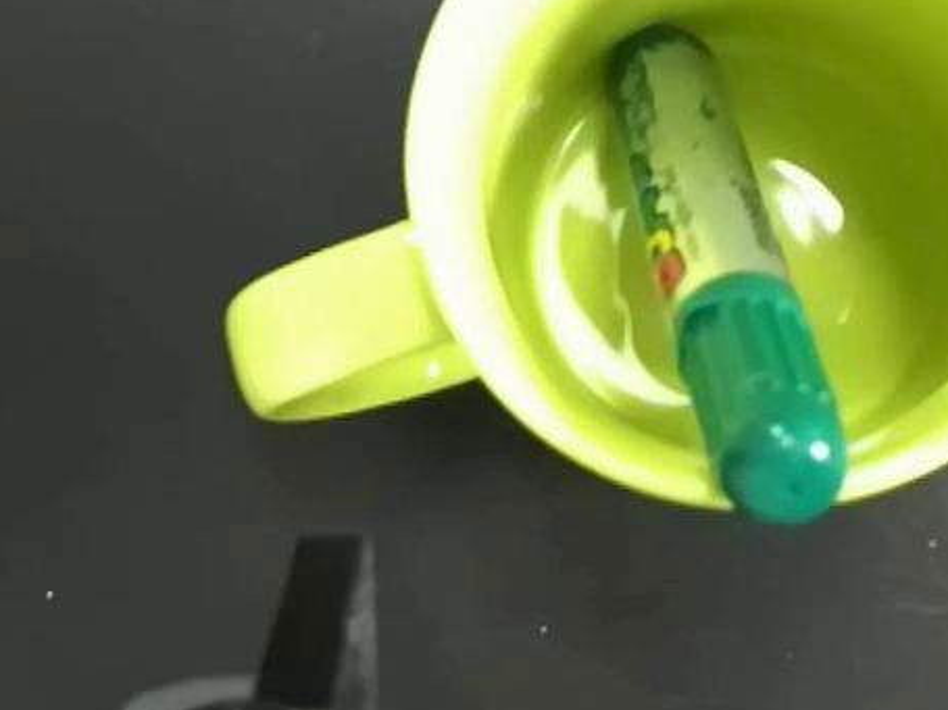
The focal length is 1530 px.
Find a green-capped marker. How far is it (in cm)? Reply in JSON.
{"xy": [740, 327], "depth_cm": 18.1}
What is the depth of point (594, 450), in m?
0.184
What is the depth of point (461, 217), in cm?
19.6
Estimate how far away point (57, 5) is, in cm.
29.4
